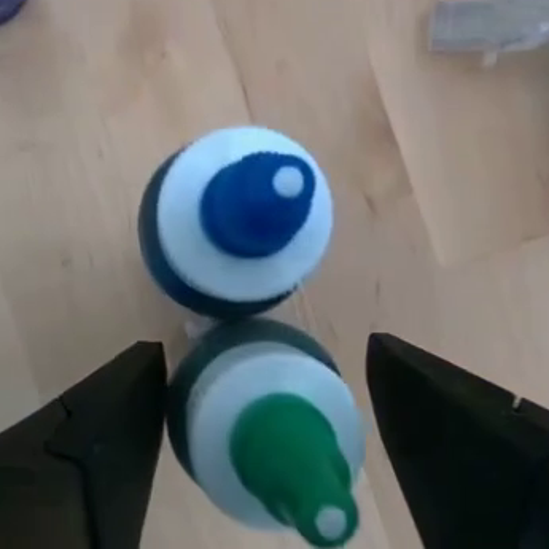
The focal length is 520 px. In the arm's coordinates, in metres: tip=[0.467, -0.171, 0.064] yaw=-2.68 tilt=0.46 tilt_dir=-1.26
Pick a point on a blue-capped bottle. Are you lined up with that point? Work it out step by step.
Blue-capped bottle: at (236, 220)
Where the gripper would land: (266, 351)
Gap right in the picture ≈ -0.011 m
Gap up in the picture ≈ 0.021 m
Picture right, in the arm's axes = (cos(yaw), sin(yaw)) = (cos(-2.68), sin(-2.68)) = (-0.895, -0.445)
Picture up, in the arm's axes = (-sin(yaw), cos(yaw)) = (0.445, -0.895)
Move = gap right × picture right + gap up × picture up = -0.011 × (-0.895, -0.445) + 0.021 × (0.445, -0.895) = (0.019, -0.014) m
New position = tip + move = (0.467, -0.171) + (0.019, -0.014) = (0.486, -0.185) m
Length of the move = √(0.019² + (-0.014)²) = 0.024 m
Lined up (within 0.02 m)? 0.024 ≥ 0.02, so no
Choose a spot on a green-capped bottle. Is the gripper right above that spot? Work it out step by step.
Green-capped bottle: at (263, 430)
Where the gripper would land: (266, 351)
Gap right in the picture ≈ -0.006 m
Gap up in the picture ≈ -0.009 m
Picture right, in the arm's axes = (cos(yaw), sin(yaw)) = (cos(-2.68), sin(-2.68)) = (-0.895, -0.445)
Picture up, in the arm's axes = (-sin(yaw), cos(yaw)) = (0.445, -0.895)
Move = gap right × picture right + gap up × picture up = -0.006 × (-0.895, -0.445) + (-0.009) × (0.445, -0.895) = (0.001, 0.011) m
New position = tip + move = (0.467, -0.171) + (0.001, 0.011) = (0.468, -0.160) m
Length of the move = √(0.001² + 0.011²) = 0.011 m
Lined up (within 0.02 m)? 0.011 < 0.02, so yes
